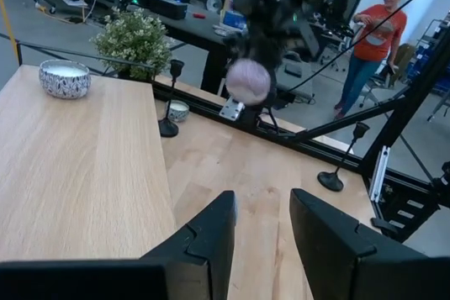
Name the smaller of the two real objects: the potted plant or the patterned candle bowl near (65,79).
a: the potted plant b: the patterned candle bowl

b

To get to the potted plant, what vertical direction in the photo does the small tealight need to move in?
a: down b: up

b

The small tealight stays where it is. Does the patterned candle bowl near (65,79) need to be moved left or right to reach it?
a: right b: left

a

Would a robot that picked up the patterned candle bowl near (65,79) and carried it to the small tealight need to move it farther from the camera or closer to the camera?
a: closer b: farther

b

In comparison to the patterned candle bowl near (65,79), how is the potted plant placed relative to the camera: farther or closer?
a: farther b: closer

a

